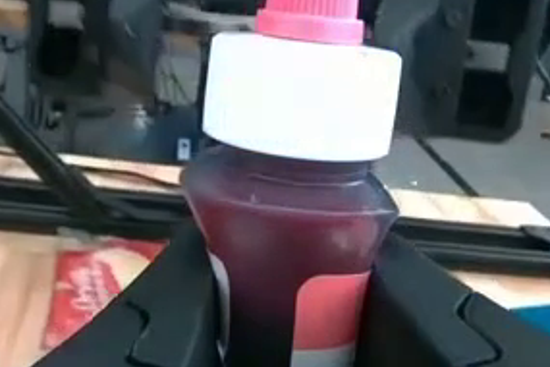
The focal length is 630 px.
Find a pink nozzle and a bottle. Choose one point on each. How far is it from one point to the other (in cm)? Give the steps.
Pink nozzle: pixel (305, 12), depth ~ 8.1 cm
Bottle: pixel (290, 201), depth ~ 7.8 cm
Offset in the image plane ~ 2.4 cm
Depth offset = 8.1 - 7.8 = 0.3 cm
Straight-line distance = sqrt(offset in the image plane**2 + depth offset**2) = sqrt(2.4**2 + 0.3**2) = 2.4 cm
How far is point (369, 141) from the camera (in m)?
0.080
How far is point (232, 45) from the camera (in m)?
0.081
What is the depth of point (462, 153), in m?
3.583
